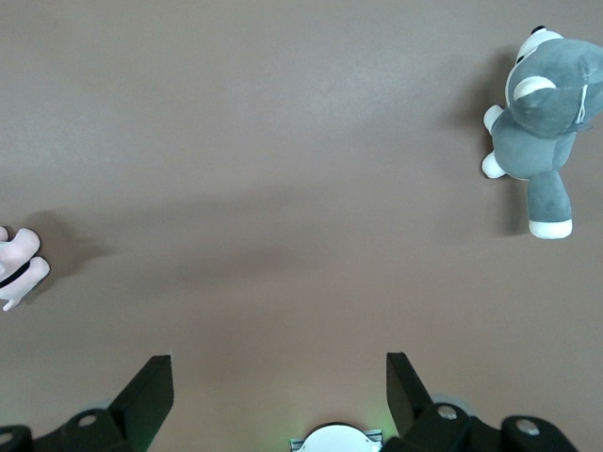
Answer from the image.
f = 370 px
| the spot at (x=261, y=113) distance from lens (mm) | 572 |
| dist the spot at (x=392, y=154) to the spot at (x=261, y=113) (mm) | 218 |
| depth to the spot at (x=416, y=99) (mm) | 561 |
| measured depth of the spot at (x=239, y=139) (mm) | 583 |
